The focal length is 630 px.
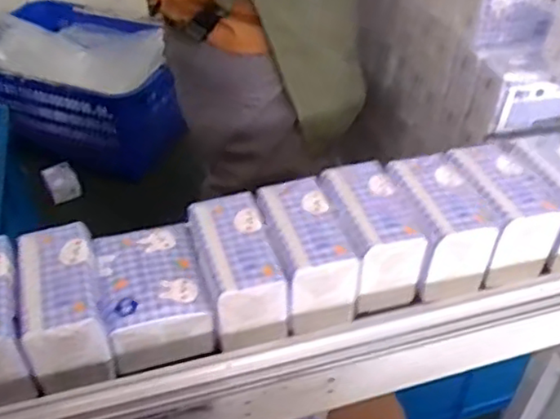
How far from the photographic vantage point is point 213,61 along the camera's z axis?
908 mm

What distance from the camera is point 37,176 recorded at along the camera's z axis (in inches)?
79.42

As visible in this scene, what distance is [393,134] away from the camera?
1.109 metres

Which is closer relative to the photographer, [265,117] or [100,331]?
[100,331]

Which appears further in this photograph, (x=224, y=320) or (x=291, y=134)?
(x=291, y=134)

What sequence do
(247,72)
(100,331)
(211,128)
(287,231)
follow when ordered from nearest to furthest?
1. (100,331)
2. (287,231)
3. (247,72)
4. (211,128)

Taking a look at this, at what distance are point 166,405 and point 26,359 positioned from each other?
120 millimetres

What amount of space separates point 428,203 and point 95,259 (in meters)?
0.311

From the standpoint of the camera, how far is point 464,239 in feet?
1.869

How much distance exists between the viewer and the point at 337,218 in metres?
0.588

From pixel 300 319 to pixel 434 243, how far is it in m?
0.140

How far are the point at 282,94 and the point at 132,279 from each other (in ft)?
1.523

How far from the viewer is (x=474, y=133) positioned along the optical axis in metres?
0.877

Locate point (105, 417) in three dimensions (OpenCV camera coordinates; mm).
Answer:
(-142, 170, 507)

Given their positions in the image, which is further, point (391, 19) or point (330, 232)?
point (391, 19)

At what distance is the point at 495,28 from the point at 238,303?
1.830 ft

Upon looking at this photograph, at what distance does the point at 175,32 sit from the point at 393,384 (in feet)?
2.017

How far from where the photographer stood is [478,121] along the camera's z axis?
2.838 ft

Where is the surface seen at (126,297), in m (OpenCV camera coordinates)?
(-0.132, 0.076, 0.538)

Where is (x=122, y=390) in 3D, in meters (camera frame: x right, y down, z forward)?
(-0.126, 0.144, 0.497)

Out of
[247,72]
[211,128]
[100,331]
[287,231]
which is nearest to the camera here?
[100,331]

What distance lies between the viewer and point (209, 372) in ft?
1.679

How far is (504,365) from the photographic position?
56.79 inches
